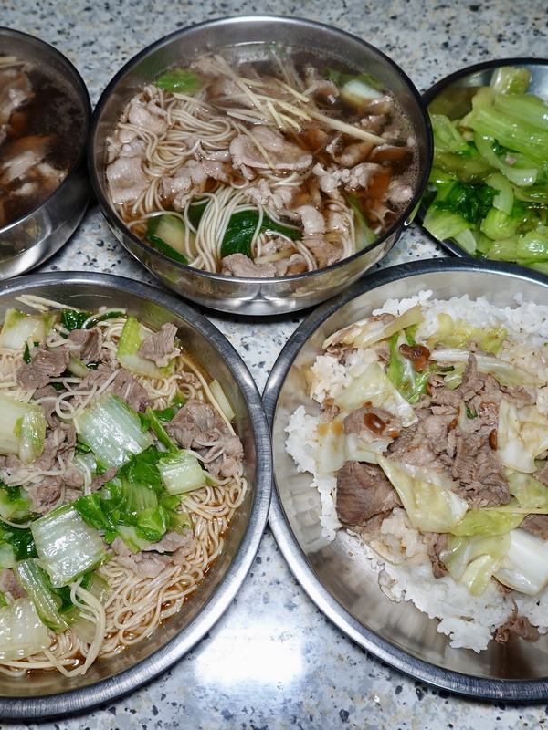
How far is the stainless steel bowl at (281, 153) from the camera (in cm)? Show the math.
Edges: (89, 164), (430, 164)
Actual size ≈ 19.7 cm
Size in pixels = 430 - 89 = 341 px
Focal length ≈ 730 px
Depth = focal length × actual size / size in pixels = 730 × 19.7 / 341 = 42.2 cm
